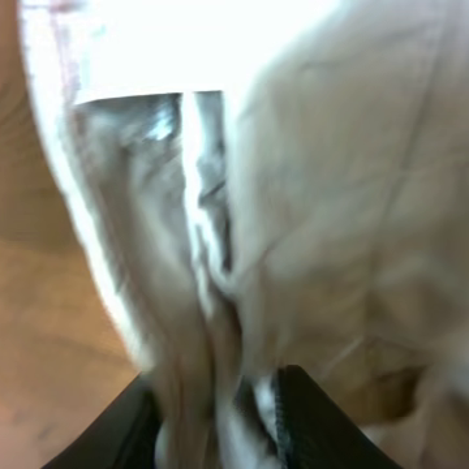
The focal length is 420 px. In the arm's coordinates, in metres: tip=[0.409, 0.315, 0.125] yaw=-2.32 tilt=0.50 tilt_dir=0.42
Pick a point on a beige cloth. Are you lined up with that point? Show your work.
Beige cloth: pixel (360, 220)
Where the gripper would land: (338, 253)
Error right in the image: about 0.008 m
Error up in the image: about 0.015 m
Image right, in the arm's axes = (cos(yaw), sin(yaw)) = (cos(-2.32), sin(-2.32)) = (-0.681, -0.732)
Image up, in the arm's axes = (-sin(yaw), cos(yaw)) = (0.732, -0.681)
Move = error right * image right + error up * image up = 0.008 * (-0.681, -0.732) + 0.015 * (0.732, -0.681) = (0.006, -0.016) m
Target = tip + move = (0.409, 0.315) + (0.006, -0.016) = (0.415, 0.299) m
Length of the move = sqrt(0.006^2 + (-0.016)^2) = 0.017 m
Lined up (within 0.02 m)? 0.017 < 0.02, so yes
